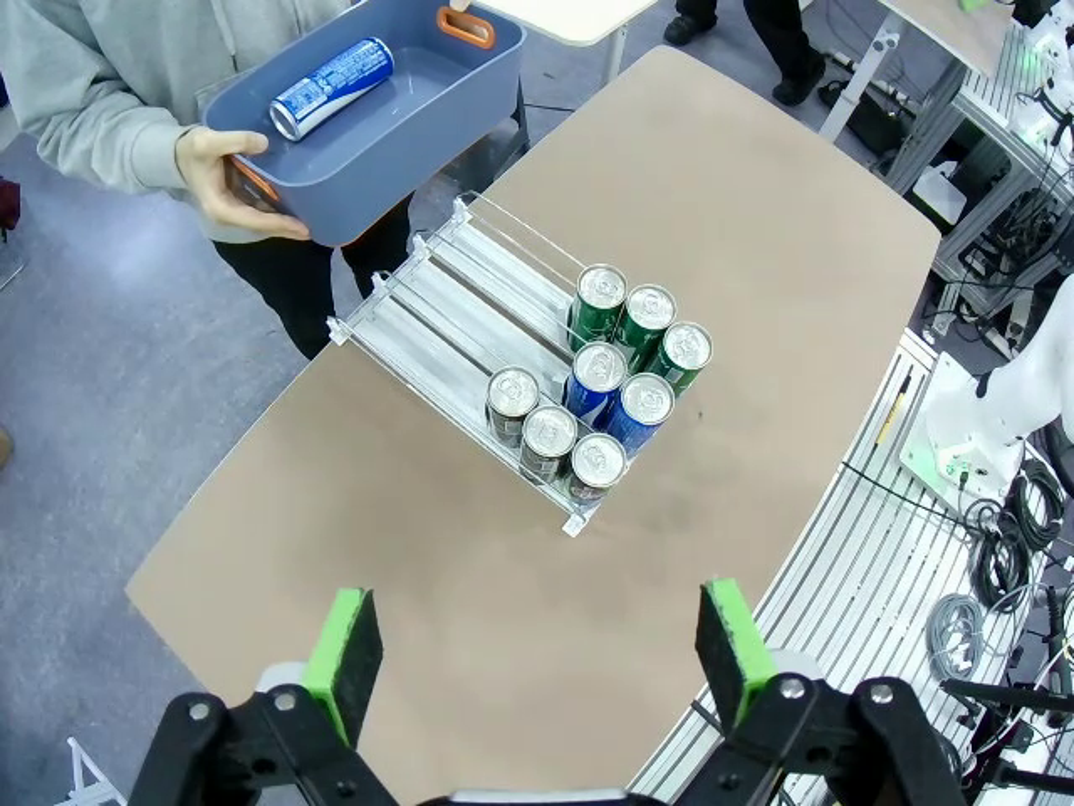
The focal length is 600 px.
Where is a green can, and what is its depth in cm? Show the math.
Position in the image: (683, 353)
Edges: (663, 339), (701, 370)
Size in pixels = sqrt((701 - 663)^2 + (370 - 339)^2) = 49 px
True size ≈ 4.8 cm
Depth = focal length * true size / size in pixels = 600 * 4.8 / 49 = 58.8 cm
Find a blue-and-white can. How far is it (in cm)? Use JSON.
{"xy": [363, 66], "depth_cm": 53.2}
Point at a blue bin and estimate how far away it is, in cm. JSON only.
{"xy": [356, 167], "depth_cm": 46.7}
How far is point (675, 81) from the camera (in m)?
0.89
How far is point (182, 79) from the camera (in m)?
0.47
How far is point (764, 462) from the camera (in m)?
0.69
